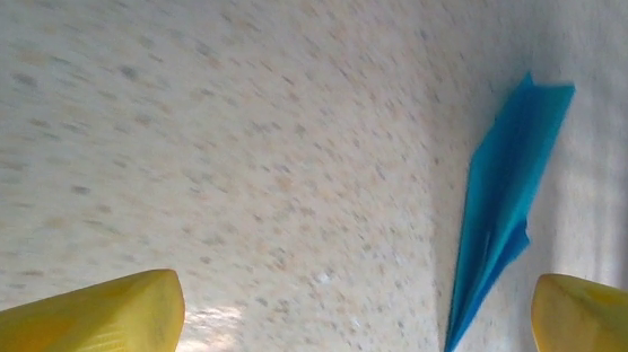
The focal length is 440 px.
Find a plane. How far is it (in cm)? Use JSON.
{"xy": [503, 202], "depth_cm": 29.7}
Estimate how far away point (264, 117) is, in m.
0.180
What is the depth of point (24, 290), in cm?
12.9
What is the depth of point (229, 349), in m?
0.179
